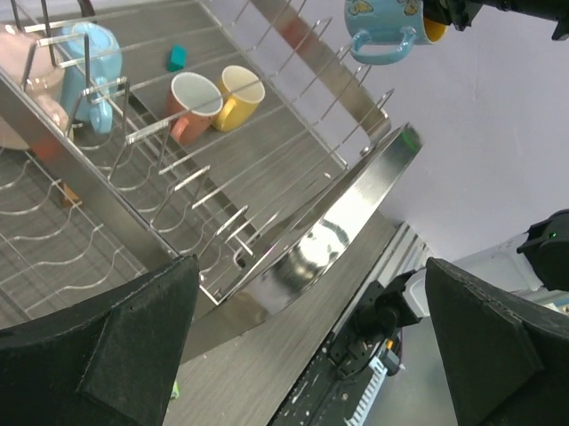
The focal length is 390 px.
Q: Relative to the hand, does the blue mug at (387, 22) fall on the left or right? Return JSON.
A: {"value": "right"}
Q: How far forward along the approach axis does the blue mug at (387, 22) sit relative to the gripper's fingertips, in cm? Return JSON.
A: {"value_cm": 40.0}
